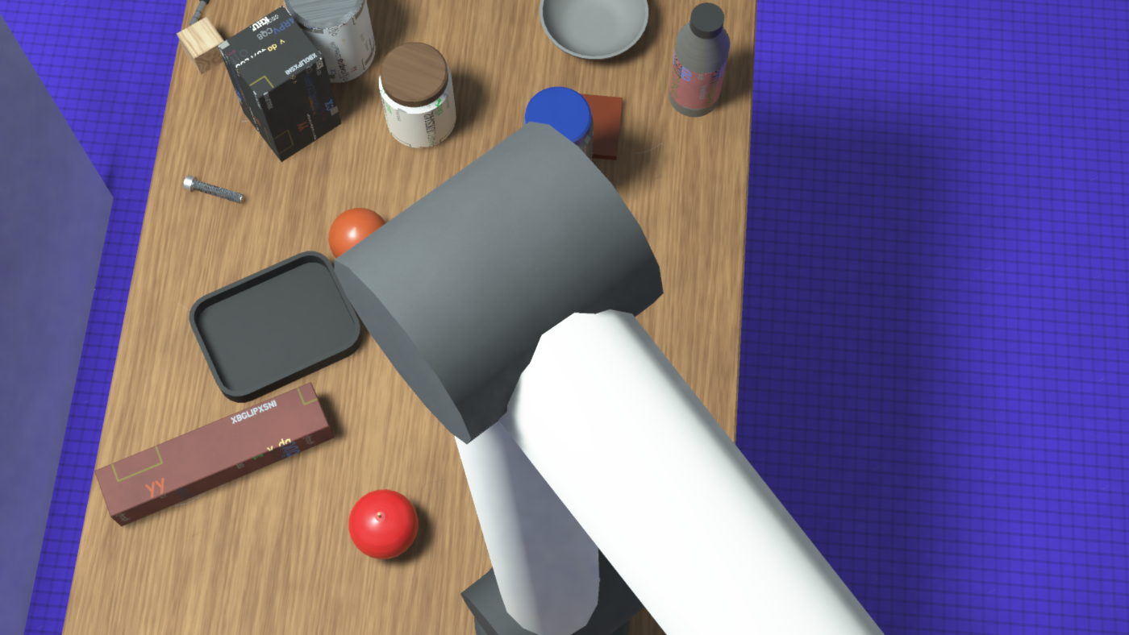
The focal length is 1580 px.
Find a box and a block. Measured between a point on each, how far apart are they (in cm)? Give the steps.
Box: at (213, 454), depth ≈ 136.9 cm
Block: at (202, 44), depth ≈ 151.8 cm
Difference across the image ≈ 38.5 cm
Depth difference = 151.8 − 136.9 = 14.9 cm
Distance = √(difference across the image² + depth difference²) = √(38.5² + 14.9²) = 41.3 cm
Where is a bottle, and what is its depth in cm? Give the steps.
Location: (699, 62)
Edge pixels: (674, 55), (725, 64)
Size in the image = √((725 − 674)² + (64 − 55)²) = 52 px
True size ≈ 4.7 cm
Distance from the camera = focal length × true size / size in the image = 1580 × 4.7 / 52 = 142.8 cm
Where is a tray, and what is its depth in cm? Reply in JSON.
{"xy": [275, 326], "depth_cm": 144.9}
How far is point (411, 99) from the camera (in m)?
1.43
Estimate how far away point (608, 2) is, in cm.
157.1
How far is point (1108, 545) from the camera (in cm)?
206.8
